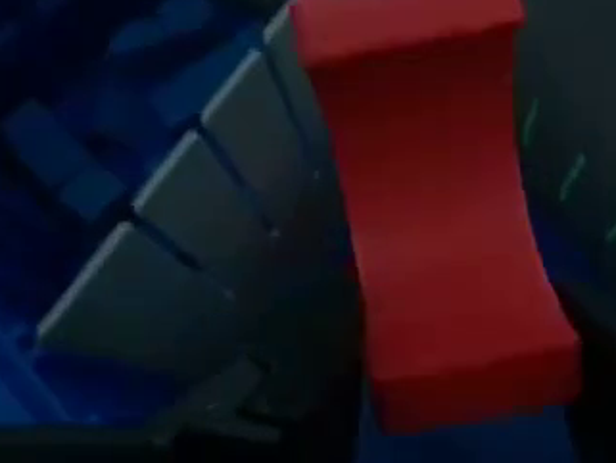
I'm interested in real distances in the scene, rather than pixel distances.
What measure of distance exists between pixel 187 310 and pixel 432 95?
0.158 m

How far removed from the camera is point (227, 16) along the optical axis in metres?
0.407

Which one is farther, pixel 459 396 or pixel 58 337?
pixel 58 337

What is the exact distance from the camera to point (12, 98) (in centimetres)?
39.5

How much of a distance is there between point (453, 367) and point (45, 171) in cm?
34.0

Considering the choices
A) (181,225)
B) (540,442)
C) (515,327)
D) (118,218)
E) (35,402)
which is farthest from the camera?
(118,218)

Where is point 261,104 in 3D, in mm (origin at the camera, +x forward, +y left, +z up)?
(207, 14, 42)

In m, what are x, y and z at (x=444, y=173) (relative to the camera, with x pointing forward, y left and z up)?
(0.096, -0.022, 0.009)

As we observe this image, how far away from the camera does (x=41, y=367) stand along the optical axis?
16.4cm

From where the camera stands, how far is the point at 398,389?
3.49 inches

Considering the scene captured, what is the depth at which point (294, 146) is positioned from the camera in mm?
240

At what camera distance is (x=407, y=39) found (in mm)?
83

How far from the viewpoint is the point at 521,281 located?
3.56 inches

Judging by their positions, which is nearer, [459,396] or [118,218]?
[459,396]

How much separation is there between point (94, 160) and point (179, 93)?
6.4 centimetres

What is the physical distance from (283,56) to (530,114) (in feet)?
0.412

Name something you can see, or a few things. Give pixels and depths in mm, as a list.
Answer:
- grey dividers (236, 177): 216 mm
- small red plastic brick (436, 198): 96 mm

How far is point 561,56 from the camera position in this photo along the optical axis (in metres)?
0.220
